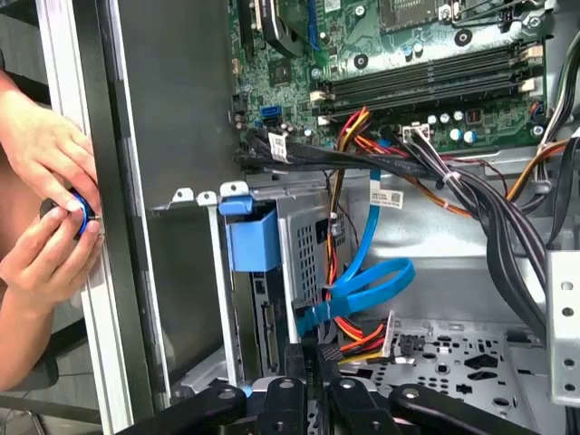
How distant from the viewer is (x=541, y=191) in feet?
0.738

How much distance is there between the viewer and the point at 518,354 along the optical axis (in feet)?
0.832

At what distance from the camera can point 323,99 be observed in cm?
29.0

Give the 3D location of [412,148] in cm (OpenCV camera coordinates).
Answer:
(8.2, -4.8, 23.5)

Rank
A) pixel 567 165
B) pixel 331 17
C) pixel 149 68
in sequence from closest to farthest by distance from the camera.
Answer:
1. pixel 567 165
2. pixel 149 68
3. pixel 331 17

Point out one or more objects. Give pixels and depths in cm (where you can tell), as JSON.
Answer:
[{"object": "silvery perforated drive cage", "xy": [303, 239], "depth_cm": 21.9}, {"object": "looped flat blue cable", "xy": [362, 281]}, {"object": "perforated grey metal floor", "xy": [452, 357], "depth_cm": 26.0}, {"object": "dark case wall", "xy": [172, 137], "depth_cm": 24.2}]

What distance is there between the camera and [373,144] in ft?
0.808

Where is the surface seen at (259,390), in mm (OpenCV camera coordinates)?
(-9, 54, 116)

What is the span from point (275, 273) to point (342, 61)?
195 mm

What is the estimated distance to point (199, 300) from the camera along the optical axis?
0.268 meters

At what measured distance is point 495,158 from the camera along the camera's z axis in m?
0.265

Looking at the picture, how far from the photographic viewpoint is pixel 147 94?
216 mm

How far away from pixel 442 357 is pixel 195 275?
7.53 inches

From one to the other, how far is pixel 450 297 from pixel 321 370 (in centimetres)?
21.2

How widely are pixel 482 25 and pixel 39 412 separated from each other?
0.973 metres

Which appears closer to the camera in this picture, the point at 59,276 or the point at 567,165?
the point at 567,165

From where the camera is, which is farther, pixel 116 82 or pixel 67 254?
pixel 67 254

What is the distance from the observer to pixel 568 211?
0.629 ft
